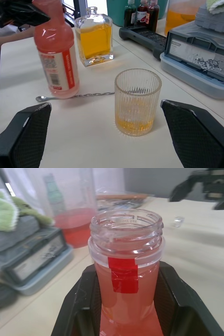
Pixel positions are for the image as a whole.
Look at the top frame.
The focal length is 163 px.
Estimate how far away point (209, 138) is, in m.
0.063
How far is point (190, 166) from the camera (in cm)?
7.5
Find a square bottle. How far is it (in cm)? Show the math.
Pixel: (94, 36)
Edge pixels: (90, 6), (99, 62)
Size in the image = √((99 - 90)² + (62 - 6)²) = 57 px
Actual size ≈ 14.4 cm
Depth = focal length · actual size / size in the image = 163 · 14.4 / 57 = 41.2 cm
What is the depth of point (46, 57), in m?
0.252
